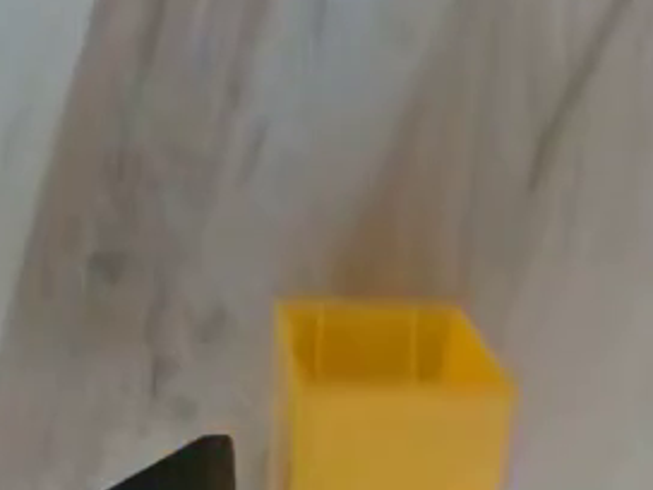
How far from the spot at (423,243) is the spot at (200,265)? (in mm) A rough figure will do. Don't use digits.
Thirty-seven millimetres

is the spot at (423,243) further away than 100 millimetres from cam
Yes

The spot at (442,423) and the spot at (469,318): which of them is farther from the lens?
The spot at (469,318)

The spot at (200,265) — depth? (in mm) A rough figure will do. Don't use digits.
One hundred twenty-seven millimetres

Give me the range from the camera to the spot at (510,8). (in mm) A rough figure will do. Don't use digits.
One hundred nineteen millimetres

